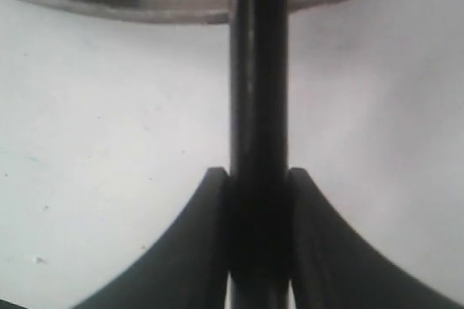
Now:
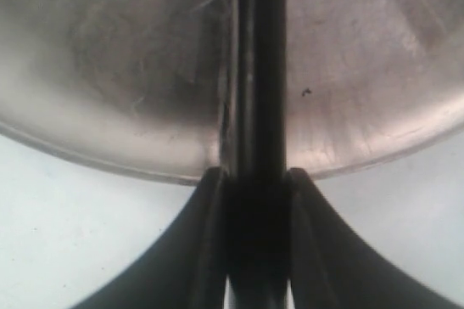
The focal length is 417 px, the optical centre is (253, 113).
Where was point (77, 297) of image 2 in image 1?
[158, 190]
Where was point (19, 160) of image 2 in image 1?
[47, 48]
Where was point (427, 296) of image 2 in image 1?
on the gripper
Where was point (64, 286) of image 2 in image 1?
[141, 180]
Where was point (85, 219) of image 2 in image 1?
[135, 102]
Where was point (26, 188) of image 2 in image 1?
[65, 79]
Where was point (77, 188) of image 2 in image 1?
[115, 68]
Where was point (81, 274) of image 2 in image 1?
[152, 165]
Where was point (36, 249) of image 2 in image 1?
[99, 145]
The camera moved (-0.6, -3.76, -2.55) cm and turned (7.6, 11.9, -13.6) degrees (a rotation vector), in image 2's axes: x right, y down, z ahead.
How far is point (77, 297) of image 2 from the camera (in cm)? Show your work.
Match in image 1: (158, 190)
Lens distortion: small
With the camera's turn undone = (158, 190) rotated by (-7.6, -11.9, 13.6) degrees = (32, 219)
Shift in y = 219 − 297 = -78 px
Pixels from centre = 219 − 113 = 106 px
Depth = (focal length × move down − pixels from centre × move ahead) / shift = (417 × (-3.76) − 106 × (-2.55)) / (-78) = (-1567.92 − (-270.3)) / (-78) = -1297.62 / (-78) = 16.6 cm
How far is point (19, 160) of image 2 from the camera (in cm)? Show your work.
Match in image 1: (47, 48)
Lens distortion: small
With the camera's turn undone = (47, 48) rotated by (-7.6, -11.9, 13.6) degrees = (-50, 36)
Shift in y = 36 − 160 = -124 px
Pixels from centre = 36 − 113 = -77 px
Depth = (focal length × move down − pixels from centre × move ahead) / shift = (417 × (-3.76) − (-77) × (-2.55)) / (-124) = (-1567.92 − 196.35) / (-124) = -1764.27 / (-124) = 14.2 cm
